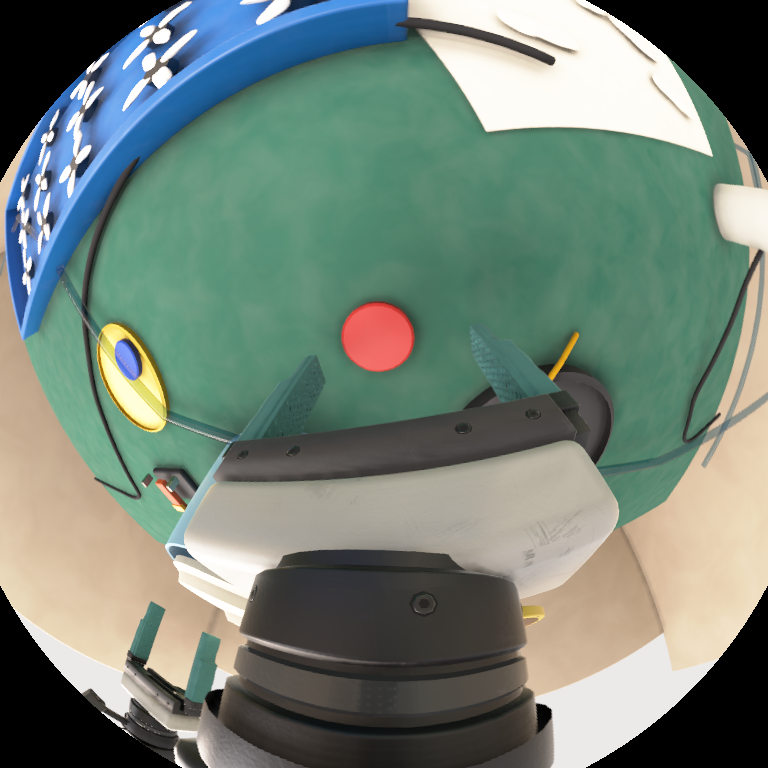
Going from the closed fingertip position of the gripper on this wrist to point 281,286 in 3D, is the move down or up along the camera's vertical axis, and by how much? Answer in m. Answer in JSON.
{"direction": "up", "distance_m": 0.061}

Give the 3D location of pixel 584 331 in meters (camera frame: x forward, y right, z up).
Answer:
(0.202, 0.198, 0.052)

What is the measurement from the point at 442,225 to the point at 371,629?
0.714 ft

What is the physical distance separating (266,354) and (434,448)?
214 mm

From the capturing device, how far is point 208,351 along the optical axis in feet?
0.76

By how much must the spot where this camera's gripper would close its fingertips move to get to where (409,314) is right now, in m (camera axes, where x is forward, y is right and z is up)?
(0.024, 0.014, 0.036)

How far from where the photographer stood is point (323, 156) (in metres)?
0.14

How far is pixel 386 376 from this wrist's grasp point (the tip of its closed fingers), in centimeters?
5.5

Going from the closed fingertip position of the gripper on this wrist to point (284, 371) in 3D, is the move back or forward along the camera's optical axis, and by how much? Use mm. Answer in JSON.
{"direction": "forward", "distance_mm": 55}

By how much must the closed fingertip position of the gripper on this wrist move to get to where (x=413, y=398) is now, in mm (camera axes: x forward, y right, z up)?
(63, 21, -35)

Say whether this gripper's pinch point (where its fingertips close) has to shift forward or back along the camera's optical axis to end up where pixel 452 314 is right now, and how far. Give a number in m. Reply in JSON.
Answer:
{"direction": "forward", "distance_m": 0.022}

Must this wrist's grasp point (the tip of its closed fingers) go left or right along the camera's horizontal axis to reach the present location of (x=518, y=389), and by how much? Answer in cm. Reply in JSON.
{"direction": "right", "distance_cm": 4.8}

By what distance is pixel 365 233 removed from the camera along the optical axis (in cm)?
17.7

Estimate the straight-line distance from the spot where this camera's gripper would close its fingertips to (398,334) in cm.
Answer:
2.9

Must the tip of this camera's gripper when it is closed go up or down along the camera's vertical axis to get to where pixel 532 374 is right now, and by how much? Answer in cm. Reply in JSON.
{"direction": "down", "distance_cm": 1.7}

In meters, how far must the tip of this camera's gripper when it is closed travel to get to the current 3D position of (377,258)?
0.08

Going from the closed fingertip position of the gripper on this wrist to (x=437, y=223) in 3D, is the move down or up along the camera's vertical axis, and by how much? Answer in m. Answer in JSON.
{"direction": "up", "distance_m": 0.101}

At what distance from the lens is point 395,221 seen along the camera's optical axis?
0.17m

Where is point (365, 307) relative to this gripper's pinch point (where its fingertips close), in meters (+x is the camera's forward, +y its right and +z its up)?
(0.013, -0.022, 0.038)

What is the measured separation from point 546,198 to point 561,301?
0.09m
